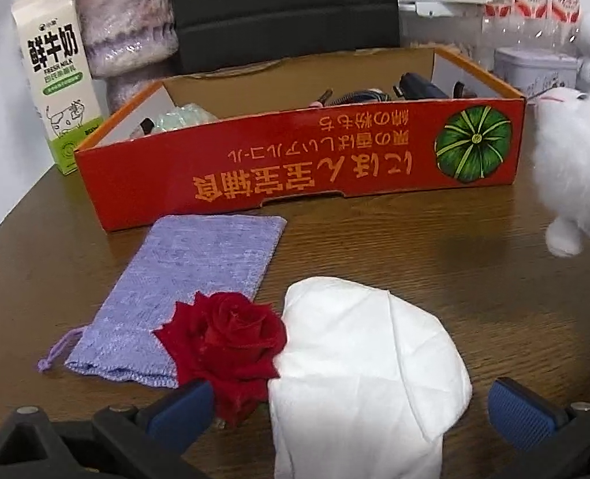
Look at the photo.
distance camera the brown wooden desk @ [556, 329]
Report lengths in inches. Tell me briefly.
=> It's about 7.2 in away.
Tell me which of the folded white cloth @ [366, 387] and point [318, 154] is more distant from the lens. Tell me briefly.
=> It would be point [318, 154].
Which is at a greater distance from the camera, point [448, 359] or point [428, 183]? Tell me briefly.
=> Looks like point [428, 183].
Find the depth of point [373, 384]. Report lengths in inches. Tell me briefly.
=> It's 6.3 in away.
Judging from the image, how far is point [290, 256] from point [428, 183]? Report lengths in inches. Tell me briefly.
=> About 4.7 in apart.
distance from the brown wooden desk @ [556, 329] to the folded white cloth @ [366, 387]? Report lengths in inches. Tell me briefly.
=> They're about 4.1 in apart.
